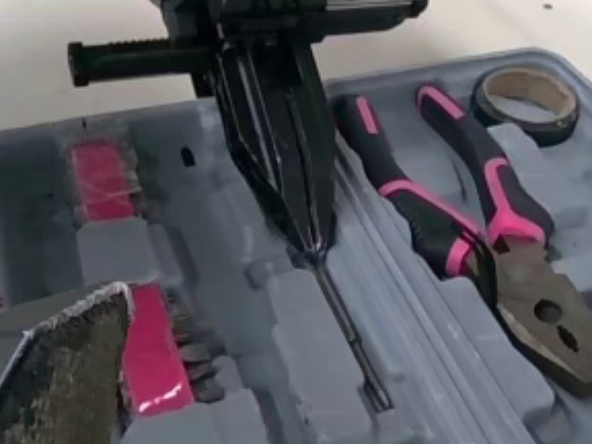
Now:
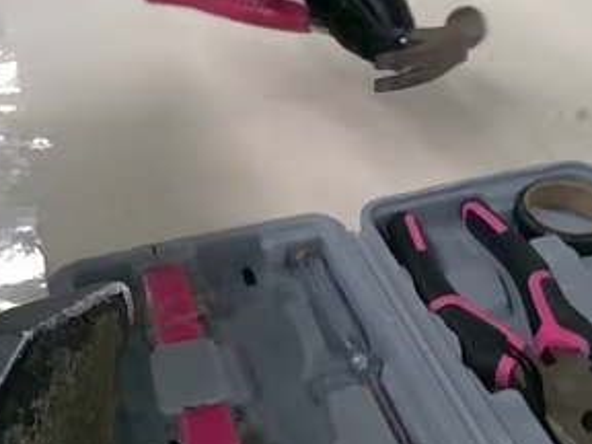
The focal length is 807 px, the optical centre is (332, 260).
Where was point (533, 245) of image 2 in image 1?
[490, 133]
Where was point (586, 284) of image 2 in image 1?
[544, 174]
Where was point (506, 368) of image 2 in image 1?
[458, 256]
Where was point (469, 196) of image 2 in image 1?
[425, 81]
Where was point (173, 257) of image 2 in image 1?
[105, 132]
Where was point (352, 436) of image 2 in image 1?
[293, 321]
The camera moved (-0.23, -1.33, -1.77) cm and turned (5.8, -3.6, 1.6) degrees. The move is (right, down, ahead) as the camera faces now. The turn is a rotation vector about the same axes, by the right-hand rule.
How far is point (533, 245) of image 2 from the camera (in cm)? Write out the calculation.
Match in image 1: (490, 133)
Lens distortion: small
Without the rotation = (490, 133) rotated by (-5.8, 3.6, -1.6) degrees = (539, 209)
Disparity in y = 209 - 245 = -36 px
Pixels from centre = 209 - 260 = -51 px
Depth = (focal length * move down - pixels from centre * move ahead) / disparity = (807 * (-1.33) - (-51) * (-1.77)) / (-36) = (-1073.31 - 90.27) / (-36) = -1163.58 / (-36) = 32.3 cm
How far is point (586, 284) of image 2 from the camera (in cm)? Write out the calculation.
Match in image 1: (544, 174)
Lens distortion: small
Without the rotation = (544, 174) rotated by (-5.8, 3.6, -1.6) degrees = (596, 249)
Disparity in y = 249 - 284 = -35 px
Pixels from centre = 249 - 260 = -11 px
Depth = (focal length * move down - pixels from centre * move ahead) / disparity = (807 * (-1.33) - (-11) * (-1.77)) / (-35) = (-1073.31 - 19.47) / (-35) = -1092.78 / (-35) = 31.2 cm
